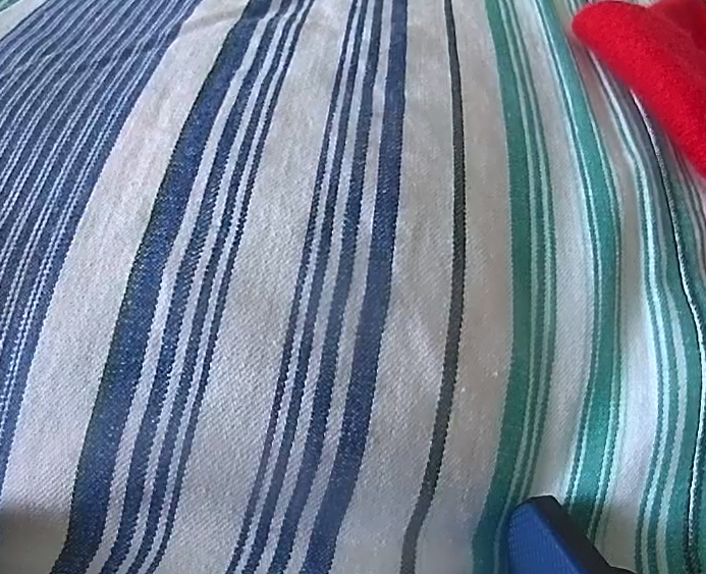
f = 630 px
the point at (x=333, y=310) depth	10 centimetres.
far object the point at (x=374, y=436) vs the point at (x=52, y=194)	The point at (x=52, y=194).
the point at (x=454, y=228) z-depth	12 centimetres.
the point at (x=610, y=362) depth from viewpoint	11 centimetres.
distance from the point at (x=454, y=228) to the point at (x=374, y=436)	5 centimetres.
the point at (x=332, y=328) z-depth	10 centimetres.
